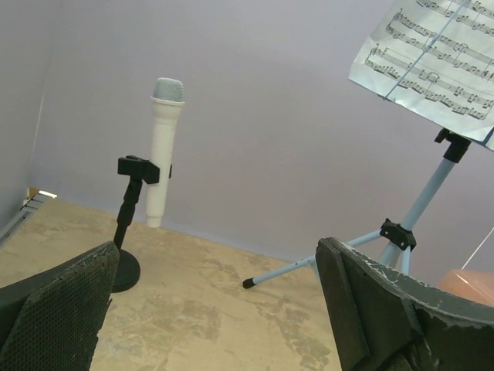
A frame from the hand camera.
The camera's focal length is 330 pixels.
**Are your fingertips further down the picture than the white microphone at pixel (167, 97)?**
yes

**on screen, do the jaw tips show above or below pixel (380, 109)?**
below

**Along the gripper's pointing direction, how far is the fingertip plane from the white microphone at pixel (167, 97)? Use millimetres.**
330

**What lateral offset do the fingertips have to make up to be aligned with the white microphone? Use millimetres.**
left by 93

